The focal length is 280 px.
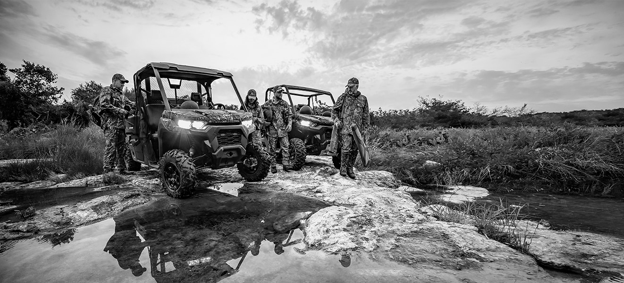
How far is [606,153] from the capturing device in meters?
5.32

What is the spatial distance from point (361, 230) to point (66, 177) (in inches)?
228

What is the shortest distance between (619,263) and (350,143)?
13.2 feet

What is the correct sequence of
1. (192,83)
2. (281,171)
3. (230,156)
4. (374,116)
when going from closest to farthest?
1. (230,156)
2. (192,83)
3. (281,171)
4. (374,116)

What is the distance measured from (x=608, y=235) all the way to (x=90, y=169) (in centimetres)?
826

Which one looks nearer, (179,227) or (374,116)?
(179,227)

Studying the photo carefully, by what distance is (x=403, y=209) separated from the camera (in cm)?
346

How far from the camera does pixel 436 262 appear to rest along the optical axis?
2027mm

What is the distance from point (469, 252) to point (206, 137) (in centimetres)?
327

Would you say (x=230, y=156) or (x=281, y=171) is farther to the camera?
(x=281, y=171)

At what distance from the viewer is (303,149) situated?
20.3ft

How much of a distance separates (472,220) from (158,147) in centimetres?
448

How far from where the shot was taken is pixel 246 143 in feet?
14.0

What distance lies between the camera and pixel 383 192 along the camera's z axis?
4309 mm

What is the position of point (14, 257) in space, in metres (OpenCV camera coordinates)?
(-2.31, 0.90, 2.17)

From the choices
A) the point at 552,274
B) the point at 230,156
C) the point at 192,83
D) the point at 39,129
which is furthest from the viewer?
the point at 39,129

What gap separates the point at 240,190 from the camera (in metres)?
4.37

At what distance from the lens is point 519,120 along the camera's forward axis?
11766 mm

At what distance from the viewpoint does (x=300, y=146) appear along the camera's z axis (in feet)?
20.4

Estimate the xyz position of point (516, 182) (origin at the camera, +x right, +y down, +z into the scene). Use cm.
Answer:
(399, 80, 548)

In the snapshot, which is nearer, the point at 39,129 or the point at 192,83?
the point at 192,83

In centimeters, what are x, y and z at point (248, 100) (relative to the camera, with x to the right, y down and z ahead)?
(-170, -108, 743)

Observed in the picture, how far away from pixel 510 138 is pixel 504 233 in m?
5.03
